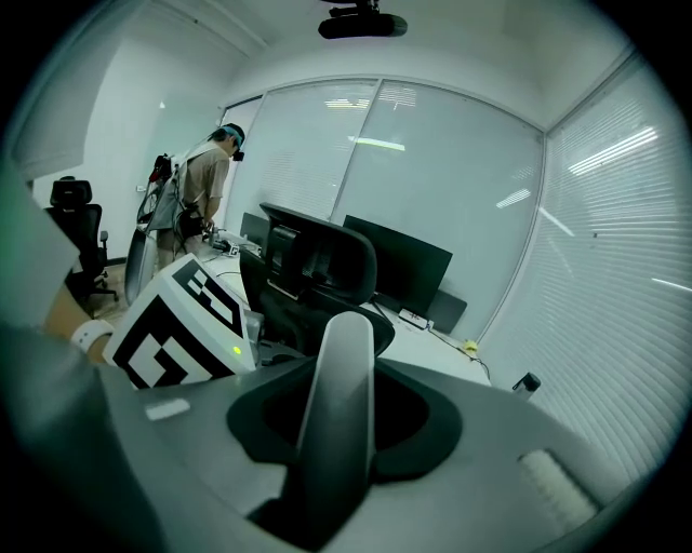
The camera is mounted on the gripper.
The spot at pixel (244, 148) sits 135.3 centimetres from the camera.
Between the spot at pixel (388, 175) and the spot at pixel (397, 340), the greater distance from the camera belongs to the spot at pixel (388, 175).
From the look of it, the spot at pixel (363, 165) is 98.2 centimetres from the camera.
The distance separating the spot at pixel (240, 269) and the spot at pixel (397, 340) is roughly 77.4 centimetres.
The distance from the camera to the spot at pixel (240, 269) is 50.0 centimetres.
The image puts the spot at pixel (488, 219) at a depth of 76.1 centimetres.
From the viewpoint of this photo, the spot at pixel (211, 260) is 78.2 centimetres away.
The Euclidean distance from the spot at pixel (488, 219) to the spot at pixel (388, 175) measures 67.9 centimetres.
